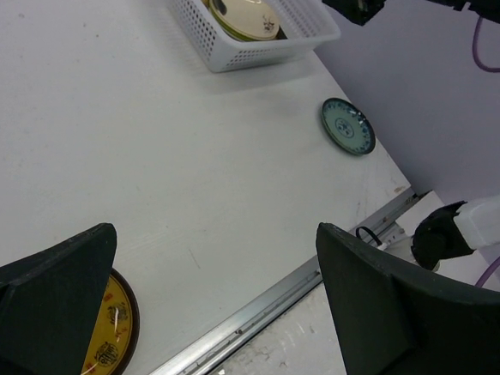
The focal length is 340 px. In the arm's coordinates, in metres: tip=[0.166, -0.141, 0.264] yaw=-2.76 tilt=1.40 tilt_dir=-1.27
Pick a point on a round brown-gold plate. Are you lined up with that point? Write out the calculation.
Round brown-gold plate: pixel (114, 341)
Spot straight below the gripper: (115, 316)
Gap right in the image: about 0.003 m
Gap up in the image: about -0.025 m
Image right, in the arm's axes = (cos(yaw), sin(yaw)) = (cos(-2.76), sin(-2.76)) = (-0.928, -0.372)
Image up, in the arm's axes = (-sin(yaw), cos(yaw)) = (0.372, -0.928)
Move = gap right * image right + gap up * image up = 0.003 * (-0.928, -0.372) + (-0.025) * (0.372, -0.928) = (-0.012, 0.022) m
New position = tip + move = (0.166, -0.141) + (-0.012, 0.022) = (0.154, -0.119) m
Length of the move = sqrt((-0.012)^2 + 0.022^2) = 0.025 m
Lined up (within 0.02 m)? 0.025 >= 0.02, so no
